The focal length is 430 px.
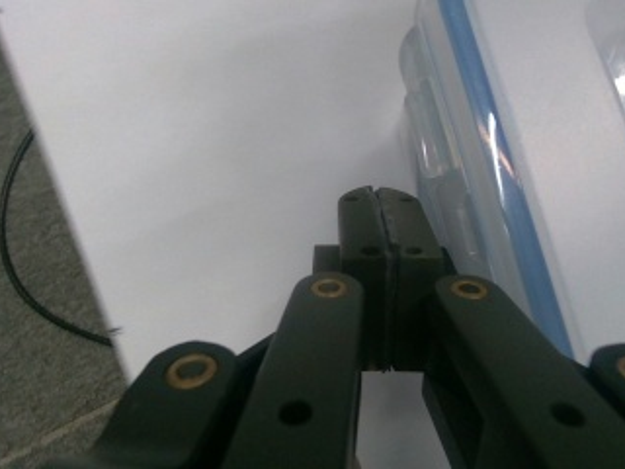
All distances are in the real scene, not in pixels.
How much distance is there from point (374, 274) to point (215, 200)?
83 mm

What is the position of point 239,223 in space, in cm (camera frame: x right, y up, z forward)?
(-2.5, 0.4, 14.9)

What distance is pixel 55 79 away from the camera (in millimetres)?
160

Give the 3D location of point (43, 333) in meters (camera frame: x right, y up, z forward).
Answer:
(-0.557, -0.205, 0.923)

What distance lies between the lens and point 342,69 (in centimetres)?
15.8

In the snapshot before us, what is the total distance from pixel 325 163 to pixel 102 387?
926 millimetres

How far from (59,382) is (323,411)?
103.6cm

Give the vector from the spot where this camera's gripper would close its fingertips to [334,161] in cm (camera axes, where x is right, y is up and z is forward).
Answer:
(-0.5, 2.2, 4.4)

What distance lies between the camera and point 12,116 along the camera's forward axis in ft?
3.306

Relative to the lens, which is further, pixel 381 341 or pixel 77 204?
pixel 77 204

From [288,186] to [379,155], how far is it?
0.035 meters

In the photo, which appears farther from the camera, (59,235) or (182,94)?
(59,235)

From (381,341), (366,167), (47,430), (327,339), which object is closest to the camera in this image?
(327,339)

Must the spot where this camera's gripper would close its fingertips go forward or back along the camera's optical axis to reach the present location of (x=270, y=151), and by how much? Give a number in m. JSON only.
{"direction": "forward", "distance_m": 0.046}

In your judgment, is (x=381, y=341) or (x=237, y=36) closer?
(x=381, y=341)

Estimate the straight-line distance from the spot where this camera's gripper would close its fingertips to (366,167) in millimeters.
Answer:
48

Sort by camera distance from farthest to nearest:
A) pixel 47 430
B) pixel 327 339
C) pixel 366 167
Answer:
1. pixel 47 430
2. pixel 366 167
3. pixel 327 339

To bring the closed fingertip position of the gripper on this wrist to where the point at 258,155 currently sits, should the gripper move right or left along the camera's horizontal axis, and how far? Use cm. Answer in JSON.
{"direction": "left", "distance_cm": 3.2}

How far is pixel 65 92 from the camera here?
160mm

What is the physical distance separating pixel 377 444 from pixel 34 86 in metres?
0.173

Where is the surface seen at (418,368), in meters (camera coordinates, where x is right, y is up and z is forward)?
(0.022, -0.028, 0.086)

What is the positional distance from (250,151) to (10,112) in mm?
1108

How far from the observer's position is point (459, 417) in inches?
2.78

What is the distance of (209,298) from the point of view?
5.69 inches

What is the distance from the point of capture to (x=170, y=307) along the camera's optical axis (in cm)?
14.5

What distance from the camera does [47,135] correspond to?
0.157 meters

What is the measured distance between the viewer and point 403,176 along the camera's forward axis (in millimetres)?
149
